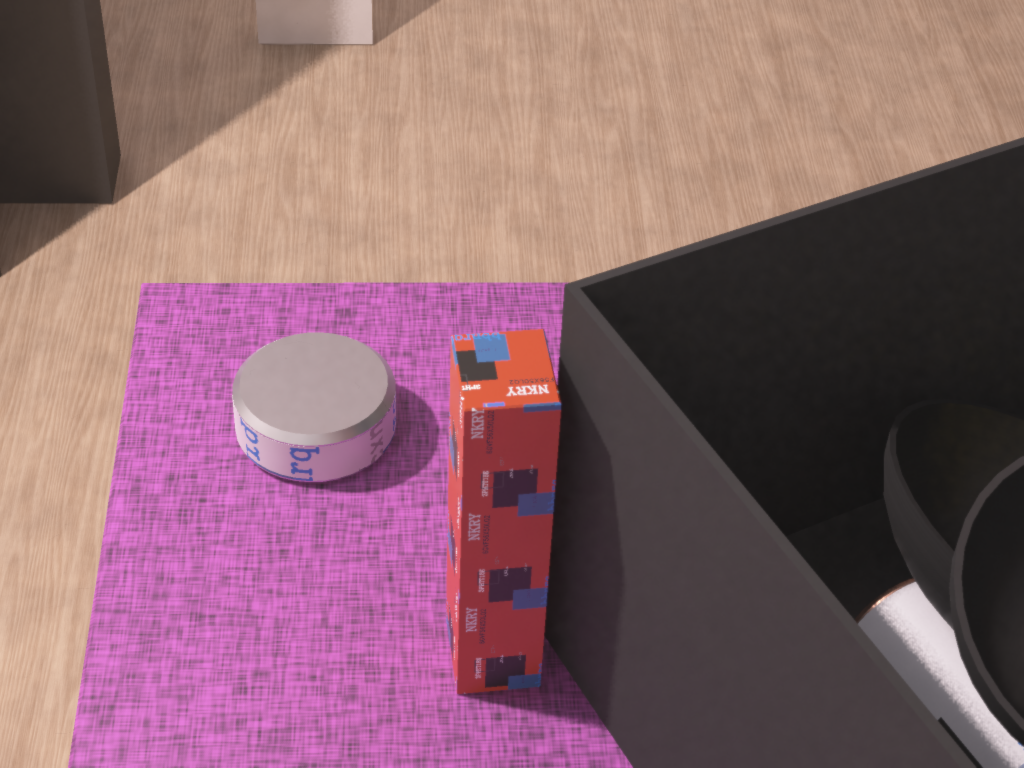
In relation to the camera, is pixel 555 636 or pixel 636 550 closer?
pixel 636 550

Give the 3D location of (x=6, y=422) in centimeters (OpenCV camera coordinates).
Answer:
(-54.3, 4.1, 201.4)

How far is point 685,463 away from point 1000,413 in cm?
25.8

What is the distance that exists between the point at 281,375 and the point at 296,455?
0.049 meters

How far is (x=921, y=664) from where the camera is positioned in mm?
823

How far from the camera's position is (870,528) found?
3.150 feet

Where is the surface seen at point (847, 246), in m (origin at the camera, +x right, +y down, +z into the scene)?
(0.147, -0.060, 0.823)

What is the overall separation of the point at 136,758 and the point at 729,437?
1.010 feet

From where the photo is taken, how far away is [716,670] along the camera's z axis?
73.9 centimetres

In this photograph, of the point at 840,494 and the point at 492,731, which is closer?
the point at 492,731

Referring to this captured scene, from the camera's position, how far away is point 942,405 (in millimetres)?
879

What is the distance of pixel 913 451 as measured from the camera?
2.856ft

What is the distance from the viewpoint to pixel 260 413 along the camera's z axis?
0.959 m

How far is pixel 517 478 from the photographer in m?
0.781

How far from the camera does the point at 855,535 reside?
37.65 inches

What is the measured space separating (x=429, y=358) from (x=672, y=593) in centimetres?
32.6

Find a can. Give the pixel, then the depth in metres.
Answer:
[314, 407], 0.964 metres

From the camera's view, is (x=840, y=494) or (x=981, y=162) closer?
(x=981, y=162)
